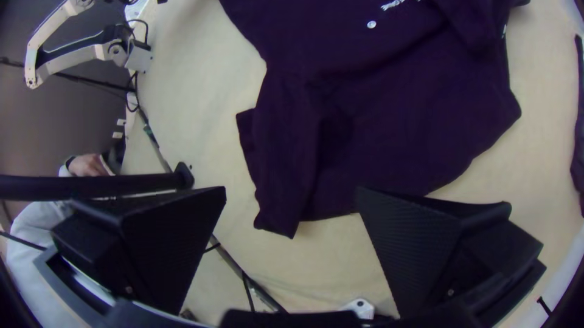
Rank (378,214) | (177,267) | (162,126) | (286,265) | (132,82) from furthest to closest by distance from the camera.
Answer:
1. (132,82)
2. (162,126)
3. (286,265)
4. (378,214)
5. (177,267)

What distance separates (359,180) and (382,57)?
11.9cm

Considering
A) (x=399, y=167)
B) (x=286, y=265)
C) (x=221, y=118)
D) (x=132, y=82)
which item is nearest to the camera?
(x=399, y=167)

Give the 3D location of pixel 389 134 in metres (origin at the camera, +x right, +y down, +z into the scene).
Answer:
(0.090, -0.004, 0.181)

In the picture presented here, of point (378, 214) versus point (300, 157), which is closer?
point (378, 214)

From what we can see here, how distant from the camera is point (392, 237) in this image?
7.0 centimetres

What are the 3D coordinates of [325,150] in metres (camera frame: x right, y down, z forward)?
(0.031, 0.010, 0.193)

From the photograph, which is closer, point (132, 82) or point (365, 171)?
point (365, 171)

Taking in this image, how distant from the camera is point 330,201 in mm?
189

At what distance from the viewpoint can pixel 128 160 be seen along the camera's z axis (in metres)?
0.412

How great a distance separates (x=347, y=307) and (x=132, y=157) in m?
0.532

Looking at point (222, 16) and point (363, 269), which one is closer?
point (363, 269)

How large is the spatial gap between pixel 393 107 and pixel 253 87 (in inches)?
6.51

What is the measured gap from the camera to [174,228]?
0.197 feet

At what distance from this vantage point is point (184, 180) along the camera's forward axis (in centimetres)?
29.4

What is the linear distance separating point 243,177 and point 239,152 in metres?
0.032

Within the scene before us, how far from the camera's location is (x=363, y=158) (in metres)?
0.187

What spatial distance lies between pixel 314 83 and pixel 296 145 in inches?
2.37

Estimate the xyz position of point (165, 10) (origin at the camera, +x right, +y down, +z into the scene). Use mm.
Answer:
(-336, -342, 395)

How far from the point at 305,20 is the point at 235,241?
0.974 feet

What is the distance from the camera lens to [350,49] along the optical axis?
0.619 ft

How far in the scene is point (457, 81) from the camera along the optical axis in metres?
0.148

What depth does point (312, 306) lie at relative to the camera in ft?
0.670
